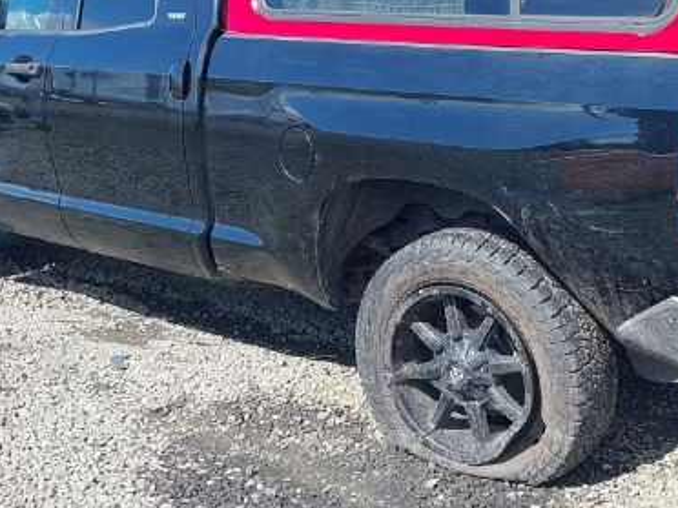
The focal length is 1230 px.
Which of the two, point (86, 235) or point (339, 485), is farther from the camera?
point (86, 235)

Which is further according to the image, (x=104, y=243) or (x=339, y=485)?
(x=104, y=243)

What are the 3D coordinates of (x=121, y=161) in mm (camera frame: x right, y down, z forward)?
(-837, -364, 4882)

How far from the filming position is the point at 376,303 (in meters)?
4.11

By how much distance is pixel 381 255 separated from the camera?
4.53 metres

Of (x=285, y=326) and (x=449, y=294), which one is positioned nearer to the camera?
(x=449, y=294)

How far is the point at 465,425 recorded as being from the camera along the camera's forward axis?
13.4 feet

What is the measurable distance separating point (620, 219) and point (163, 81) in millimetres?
1979

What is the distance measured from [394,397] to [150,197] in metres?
1.33

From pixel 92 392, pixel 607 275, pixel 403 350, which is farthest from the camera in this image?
pixel 92 392

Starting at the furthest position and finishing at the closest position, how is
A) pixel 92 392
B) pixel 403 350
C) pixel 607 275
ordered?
1. pixel 92 392
2. pixel 403 350
3. pixel 607 275

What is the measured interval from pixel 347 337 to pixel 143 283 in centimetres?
142

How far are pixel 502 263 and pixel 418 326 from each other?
461 millimetres

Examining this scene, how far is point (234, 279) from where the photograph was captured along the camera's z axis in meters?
4.77

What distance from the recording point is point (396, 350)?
4115 mm

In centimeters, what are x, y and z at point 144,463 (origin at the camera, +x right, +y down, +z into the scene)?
(-63, 69, 422)

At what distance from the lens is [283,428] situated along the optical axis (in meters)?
4.48

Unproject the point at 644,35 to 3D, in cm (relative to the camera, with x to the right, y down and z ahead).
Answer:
(84, -60, 331)

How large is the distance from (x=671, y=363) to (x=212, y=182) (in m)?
1.85

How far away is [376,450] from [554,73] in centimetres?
151

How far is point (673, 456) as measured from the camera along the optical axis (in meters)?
4.13

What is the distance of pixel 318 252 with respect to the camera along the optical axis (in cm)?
428

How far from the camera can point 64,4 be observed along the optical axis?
5194 millimetres
